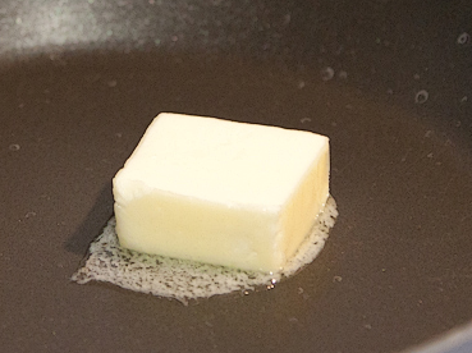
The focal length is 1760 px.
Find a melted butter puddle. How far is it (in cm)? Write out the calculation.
Pixel: (187, 270)
Edge pixels: (74, 278), (320, 252)
Span in the image = sqrt((320 - 74)**2 + (278 - 252)**2) = 247 px
Real span ~ 5.7 cm
Distance from the camera = focal length * real span / span in the image = 1760 * 5.7 / 247 = 40.6 cm
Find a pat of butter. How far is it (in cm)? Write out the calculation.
Pixel: (221, 191)
Edge pixels: (114, 196), (326, 188)
Span in the image = sqrt((326 - 114)**2 + (196 - 188)**2) = 212 px
Real span ~ 4.9 cm
Distance from the camera = focal length * real span / span in the image = 1760 * 4.9 / 212 = 40.7 cm
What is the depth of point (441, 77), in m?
0.450
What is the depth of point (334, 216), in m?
0.419
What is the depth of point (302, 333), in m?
0.386
